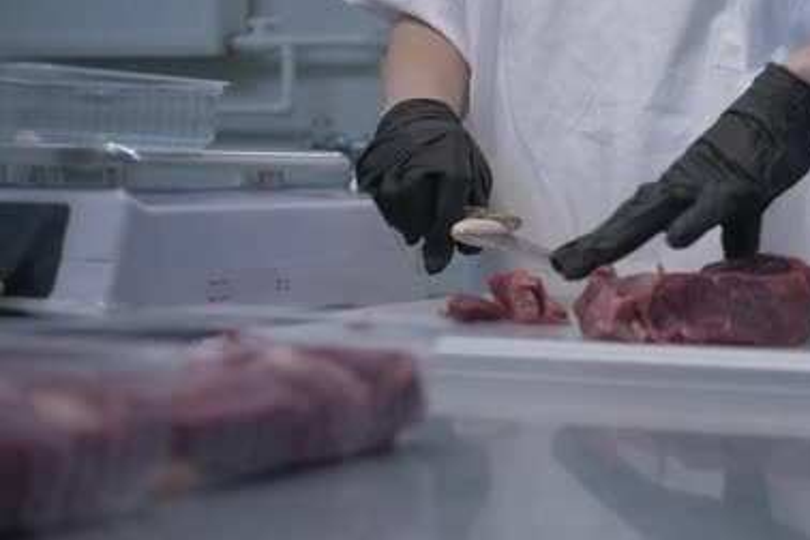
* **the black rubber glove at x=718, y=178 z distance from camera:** 1.5m
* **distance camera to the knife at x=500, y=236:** 1.6m
